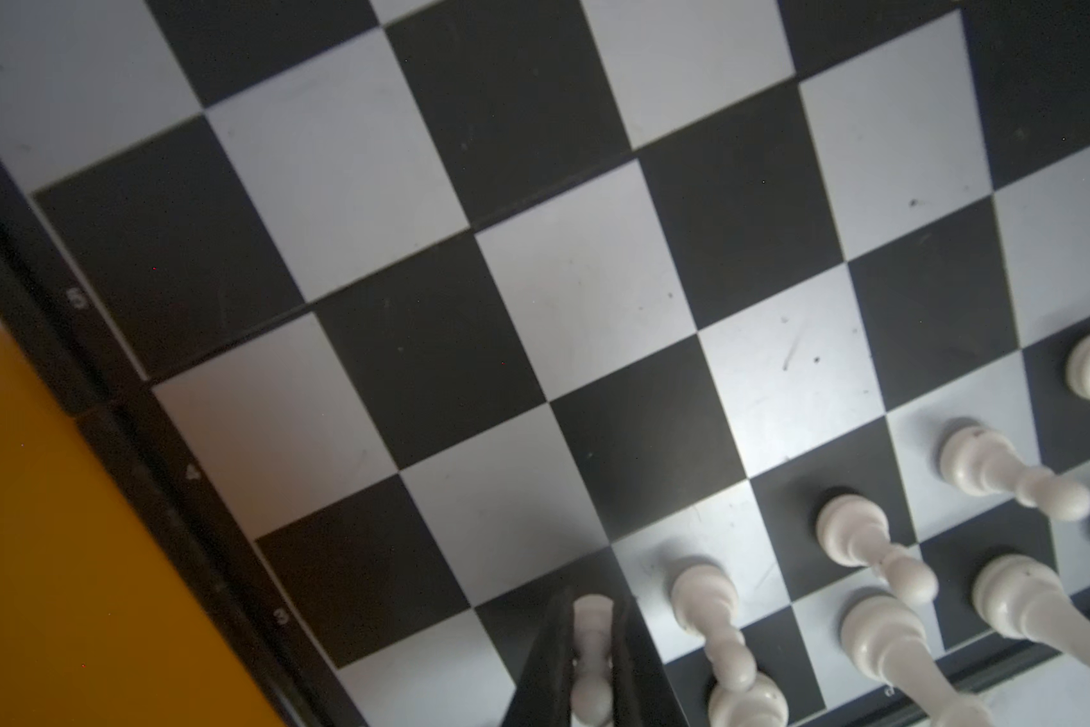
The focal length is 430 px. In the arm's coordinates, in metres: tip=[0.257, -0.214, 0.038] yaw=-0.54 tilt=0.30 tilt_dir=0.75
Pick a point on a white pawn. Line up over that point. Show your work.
White pawn: at (593, 639)
Going straight down, the gripper lands at: (589, 624)
Gap right in the picture ≈ 0.000 m
Gap up in the picture ≈ 0.001 m
Picture right, in the arm's axes = (cos(yaw), sin(yaw)) = (cos(-0.54), sin(-0.54)) = (0.858, -0.514)
Picture up, in the arm's axes = (-sin(yaw), cos(yaw)) = (0.514, 0.858)
Move = gap right × picture right + gap up × picture up = 0.000 × (0.858, -0.514) + 0.001 × (0.514, 0.858) = (0.001, 0.001) m
Goal = tip + move = (0.257, -0.214) + (0.001, 0.001) = (0.258, -0.213) m
Length of the move = √(0.001² + 0.001²) = 0.001 m
Already lined up (within 0.02 m)? 0.001 < 0.02, so yes
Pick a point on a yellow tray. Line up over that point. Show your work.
Yellow tray: at (83, 566)
Going straight down, the gripper lands at: (589, 624)
Gap right in the picture ≈ -0.091 m
Gap up in the picture ≈ 0.021 m
Picture right, in the arm's axes = (cos(yaw), sin(yaw)) = (cos(-0.54), sin(-0.54)) = (0.858, -0.514)
Picture up, in the arm's axes = (-sin(yaw), cos(yaw)) = (0.514, 0.858)
Move = gap right × picture right + gap up × picture up = -0.091 × (0.858, -0.514) + 0.021 × (0.514, 0.858) = (-0.067, 0.065) m
Goal = tip + move = (0.257, -0.214) + (-0.067, 0.065) = (0.190, -0.149) m
Length of the move = √((-0.067)² + 0.065²) = 0.093 m
Already lined up (within 0.02 m)? 0.093 ≥ 0.02, so no
